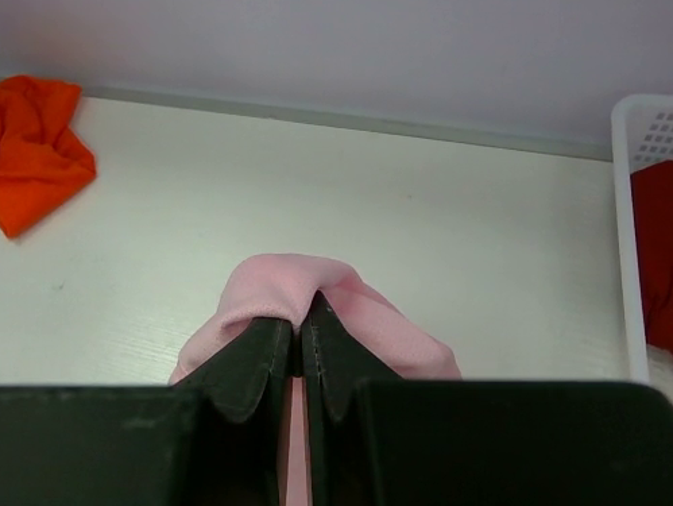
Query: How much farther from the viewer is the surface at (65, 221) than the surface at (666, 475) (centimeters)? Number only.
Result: 58.9
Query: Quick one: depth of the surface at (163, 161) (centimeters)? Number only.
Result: 66.1
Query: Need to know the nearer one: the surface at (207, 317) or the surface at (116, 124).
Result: surface at (207, 317)
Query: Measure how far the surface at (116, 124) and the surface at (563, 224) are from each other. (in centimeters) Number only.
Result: 57.4
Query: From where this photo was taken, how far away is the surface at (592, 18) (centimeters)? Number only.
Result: 52.5
